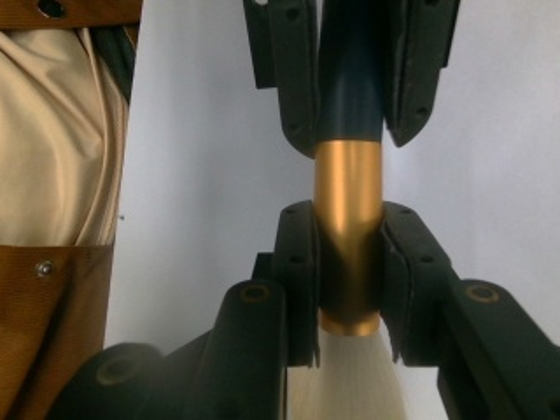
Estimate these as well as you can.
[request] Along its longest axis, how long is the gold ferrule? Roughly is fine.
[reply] About 0.04 meters.
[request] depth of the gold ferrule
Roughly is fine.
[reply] About 0.08 meters.
